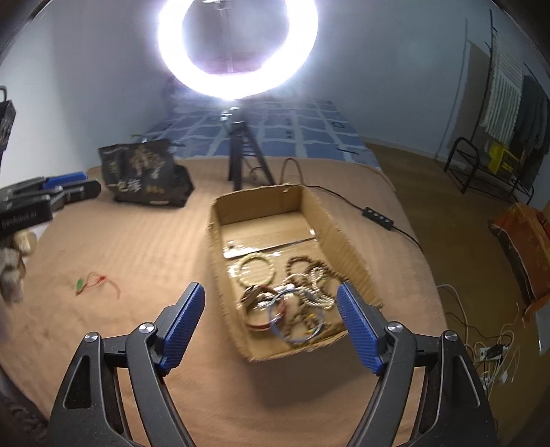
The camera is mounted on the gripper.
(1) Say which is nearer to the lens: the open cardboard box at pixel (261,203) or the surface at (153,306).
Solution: The surface at (153,306)
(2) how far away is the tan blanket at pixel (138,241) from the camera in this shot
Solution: About 349 millimetres
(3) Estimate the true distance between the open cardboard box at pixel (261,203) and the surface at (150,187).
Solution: About 243 millimetres
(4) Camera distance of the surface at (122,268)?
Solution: About 304 millimetres
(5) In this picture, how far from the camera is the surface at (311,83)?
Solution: About 1241 millimetres
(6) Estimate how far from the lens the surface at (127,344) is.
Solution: About 58 millimetres
